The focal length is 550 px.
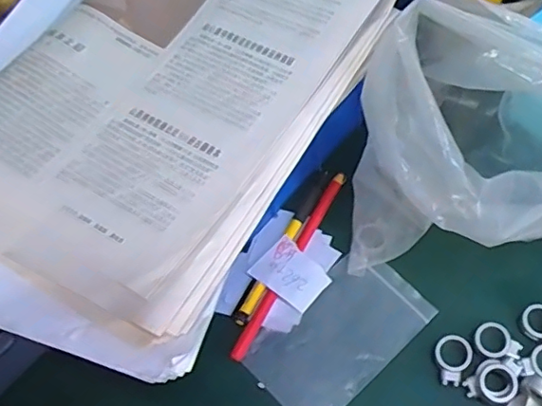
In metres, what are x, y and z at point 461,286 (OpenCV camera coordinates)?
(0.143, 0.063, 0.389)

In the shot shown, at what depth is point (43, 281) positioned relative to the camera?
13.28 inches

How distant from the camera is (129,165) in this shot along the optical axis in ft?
1.179

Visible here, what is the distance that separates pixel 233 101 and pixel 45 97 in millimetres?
125

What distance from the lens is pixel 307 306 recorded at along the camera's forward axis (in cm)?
39.7

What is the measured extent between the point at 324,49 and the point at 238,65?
57 mm

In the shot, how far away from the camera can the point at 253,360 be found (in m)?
0.385

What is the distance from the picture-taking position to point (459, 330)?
1.246 feet

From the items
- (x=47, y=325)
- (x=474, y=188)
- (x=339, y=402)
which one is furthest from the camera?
(x=339, y=402)

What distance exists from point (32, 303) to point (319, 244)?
0.623 ft

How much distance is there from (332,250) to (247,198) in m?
0.126

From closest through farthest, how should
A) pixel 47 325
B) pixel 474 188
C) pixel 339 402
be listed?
pixel 474 188 < pixel 47 325 < pixel 339 402

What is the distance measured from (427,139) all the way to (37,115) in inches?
9.73

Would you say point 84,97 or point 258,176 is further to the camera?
point 84,97

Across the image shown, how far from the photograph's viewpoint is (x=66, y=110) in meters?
0.389

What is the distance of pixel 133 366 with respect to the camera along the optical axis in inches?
11.72

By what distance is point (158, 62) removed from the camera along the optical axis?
0.393 meters

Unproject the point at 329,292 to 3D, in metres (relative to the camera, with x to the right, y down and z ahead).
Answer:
(0.045, 0.067, 0.405)

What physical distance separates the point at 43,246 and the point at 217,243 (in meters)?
0.105

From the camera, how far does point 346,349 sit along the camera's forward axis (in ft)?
1.253

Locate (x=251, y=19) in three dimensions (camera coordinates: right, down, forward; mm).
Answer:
(-10, -120, 376)

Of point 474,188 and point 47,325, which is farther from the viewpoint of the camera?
point 47,325

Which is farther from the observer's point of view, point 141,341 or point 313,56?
point 313,56
